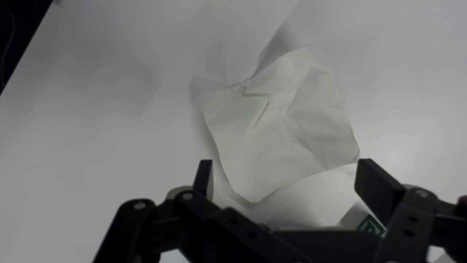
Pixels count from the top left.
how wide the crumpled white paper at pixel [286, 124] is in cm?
11.0

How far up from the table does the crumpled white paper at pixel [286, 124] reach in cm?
1.7

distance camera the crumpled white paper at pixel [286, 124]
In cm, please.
24.3

